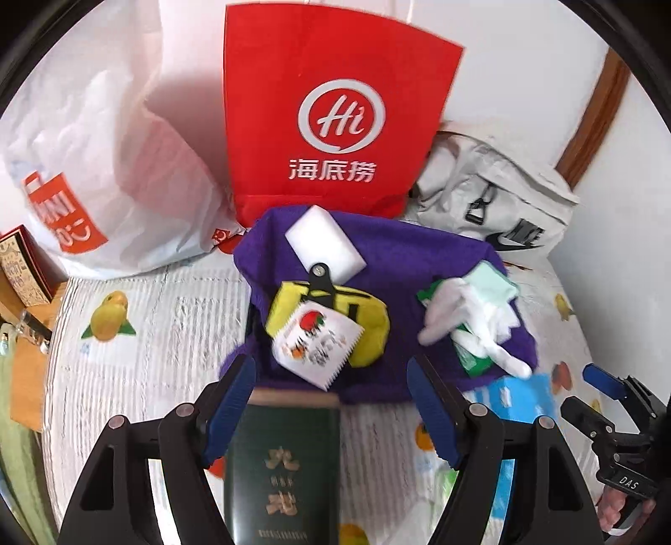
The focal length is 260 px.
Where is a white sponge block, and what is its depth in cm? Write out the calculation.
Position in the image: (325, 243)
Opposite edges: (302, 264), (344, 233)
Apparent span = √((344 − 302)² + (264 − 233)²) = 52 px
True span ≈ 5.5 cm
Depth = focal length × true span ÷ apparent span = 260 × 5.5 ÷ 52 = 27.5 cm
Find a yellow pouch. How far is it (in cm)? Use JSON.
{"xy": [365, 323], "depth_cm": 23.4}
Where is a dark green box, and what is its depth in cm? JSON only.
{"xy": [283, 465], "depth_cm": 13.7}
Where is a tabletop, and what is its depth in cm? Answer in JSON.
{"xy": [176, 319], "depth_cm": 23.6}
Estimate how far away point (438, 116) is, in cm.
21.8
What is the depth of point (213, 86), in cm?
22.0
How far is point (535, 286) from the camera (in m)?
0.377
